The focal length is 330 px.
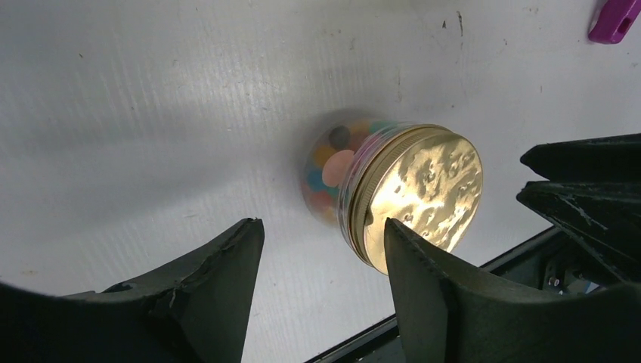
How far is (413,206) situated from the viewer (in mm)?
162

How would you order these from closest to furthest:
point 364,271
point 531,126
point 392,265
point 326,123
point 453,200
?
point 392,265
point 453,200
point 326,123
point 364,271
point 531,126

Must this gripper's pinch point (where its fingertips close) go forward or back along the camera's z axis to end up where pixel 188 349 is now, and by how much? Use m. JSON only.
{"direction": "back", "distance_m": 0.080}

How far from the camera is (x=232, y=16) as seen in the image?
6.35 inches

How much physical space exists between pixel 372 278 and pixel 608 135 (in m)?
0.36

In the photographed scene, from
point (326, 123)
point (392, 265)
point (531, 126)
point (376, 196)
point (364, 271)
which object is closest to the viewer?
point (392, 265)

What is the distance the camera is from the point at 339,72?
199 mm

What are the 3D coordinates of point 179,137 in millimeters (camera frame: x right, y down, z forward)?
(-78, -25, 166)

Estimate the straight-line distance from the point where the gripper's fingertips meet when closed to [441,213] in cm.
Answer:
6.7

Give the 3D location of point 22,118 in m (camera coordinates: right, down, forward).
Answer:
(-0.131, -0.029, 0.134)

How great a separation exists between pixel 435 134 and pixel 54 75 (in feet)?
0.57

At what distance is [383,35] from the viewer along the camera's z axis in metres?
0.21

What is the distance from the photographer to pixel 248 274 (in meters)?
0.12

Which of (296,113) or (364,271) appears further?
(364,271)

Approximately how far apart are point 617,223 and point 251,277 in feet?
0.48

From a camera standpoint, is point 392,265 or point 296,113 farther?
point 296,113

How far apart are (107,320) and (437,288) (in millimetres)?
65

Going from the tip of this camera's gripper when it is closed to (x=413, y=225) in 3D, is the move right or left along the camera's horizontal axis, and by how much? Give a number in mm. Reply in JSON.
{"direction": "right", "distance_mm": 44}

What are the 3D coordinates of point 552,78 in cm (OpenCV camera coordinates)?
(21.3, -10.3, 30.6)

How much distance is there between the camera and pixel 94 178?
0.503 feet

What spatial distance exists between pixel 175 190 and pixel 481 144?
0.24m

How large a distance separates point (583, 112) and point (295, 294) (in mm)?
359

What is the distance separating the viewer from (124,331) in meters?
0.05

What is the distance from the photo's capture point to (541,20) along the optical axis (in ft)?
0.90

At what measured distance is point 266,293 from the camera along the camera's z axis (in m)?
0.22

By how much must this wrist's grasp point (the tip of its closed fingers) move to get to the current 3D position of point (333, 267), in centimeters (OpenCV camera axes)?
(0.5, 4.2, 9.4)
